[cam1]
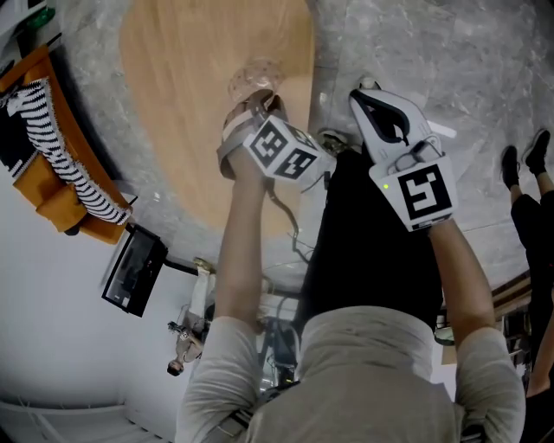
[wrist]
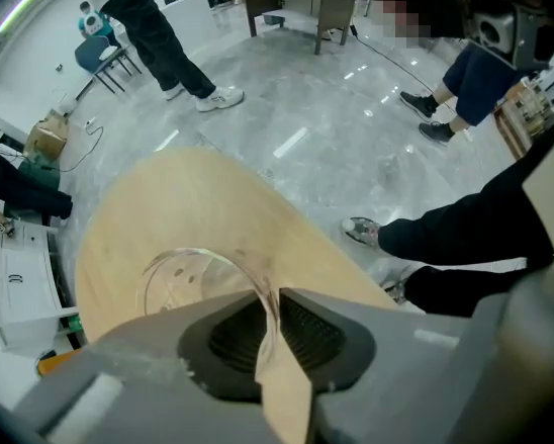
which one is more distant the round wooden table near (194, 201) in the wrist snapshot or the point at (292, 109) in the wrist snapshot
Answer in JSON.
{"result": "point at (292, 109) in the wrist snapshot"}
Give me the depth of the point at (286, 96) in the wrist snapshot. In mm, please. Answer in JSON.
{"result_mm": 660}
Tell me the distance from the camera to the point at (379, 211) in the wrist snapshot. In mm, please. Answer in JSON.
{"result_mm": 586}
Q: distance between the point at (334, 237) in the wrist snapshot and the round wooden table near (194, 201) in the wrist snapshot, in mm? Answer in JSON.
{"result_mm": 546}
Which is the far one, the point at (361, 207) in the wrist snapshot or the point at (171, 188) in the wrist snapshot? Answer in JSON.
{"result": "point at (361, 207) in the wrist snapshot"}
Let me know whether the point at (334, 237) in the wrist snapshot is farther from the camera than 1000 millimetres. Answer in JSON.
{"result": false}
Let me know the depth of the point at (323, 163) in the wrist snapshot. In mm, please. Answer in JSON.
{"result_mm": 609}
